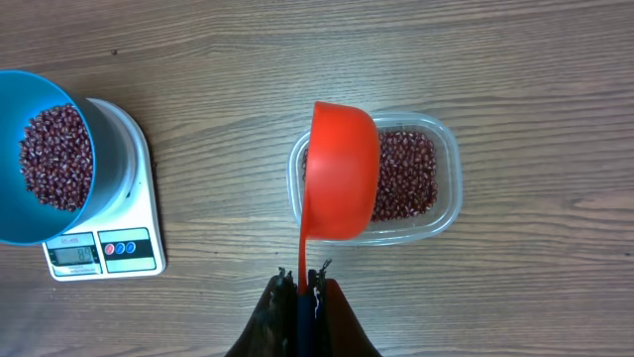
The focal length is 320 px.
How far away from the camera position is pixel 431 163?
12.90 inches

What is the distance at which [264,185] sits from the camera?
0.38 m

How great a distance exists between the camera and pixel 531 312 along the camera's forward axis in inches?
14.09

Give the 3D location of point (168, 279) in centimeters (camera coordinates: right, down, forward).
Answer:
(-18.4, 12.9, 40.5)

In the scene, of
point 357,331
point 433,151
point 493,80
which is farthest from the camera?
point 493,80

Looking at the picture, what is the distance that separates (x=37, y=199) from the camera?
363 millimetres

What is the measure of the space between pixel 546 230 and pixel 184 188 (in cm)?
42.0

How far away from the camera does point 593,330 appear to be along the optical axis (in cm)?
35.2

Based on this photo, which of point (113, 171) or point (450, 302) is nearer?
point (113, 171)

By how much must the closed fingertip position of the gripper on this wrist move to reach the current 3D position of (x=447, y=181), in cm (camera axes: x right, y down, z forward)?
(13.0, -3.0, 21.8)

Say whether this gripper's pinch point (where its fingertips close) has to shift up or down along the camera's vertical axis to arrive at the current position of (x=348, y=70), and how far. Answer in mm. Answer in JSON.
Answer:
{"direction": "up", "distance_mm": 155}

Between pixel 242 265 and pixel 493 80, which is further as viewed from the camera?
pixel 242 265

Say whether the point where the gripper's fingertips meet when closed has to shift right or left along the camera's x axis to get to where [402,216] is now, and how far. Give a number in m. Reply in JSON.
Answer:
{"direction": "right", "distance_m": 0.092}

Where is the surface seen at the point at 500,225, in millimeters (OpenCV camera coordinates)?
(208, 54, 356)

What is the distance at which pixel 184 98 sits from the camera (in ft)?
1.27

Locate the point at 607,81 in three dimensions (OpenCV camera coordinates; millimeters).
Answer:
(308, -100, 335)

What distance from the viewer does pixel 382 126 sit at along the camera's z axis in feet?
1.00

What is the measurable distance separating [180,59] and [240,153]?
0.13 m

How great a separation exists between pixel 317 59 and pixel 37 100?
312mm

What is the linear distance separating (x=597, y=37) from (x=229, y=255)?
18.58 inches

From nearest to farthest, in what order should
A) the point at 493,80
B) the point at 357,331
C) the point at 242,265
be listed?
the point at 357,331, the point at 493,80, the point at 242,265

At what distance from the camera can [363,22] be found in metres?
0.36

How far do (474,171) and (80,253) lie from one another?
480mm

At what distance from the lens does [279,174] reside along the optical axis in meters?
0.38

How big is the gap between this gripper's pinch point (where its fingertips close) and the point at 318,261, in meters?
0.29

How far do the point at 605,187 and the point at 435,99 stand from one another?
8.02 inches

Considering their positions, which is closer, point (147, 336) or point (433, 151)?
point (433, 151)
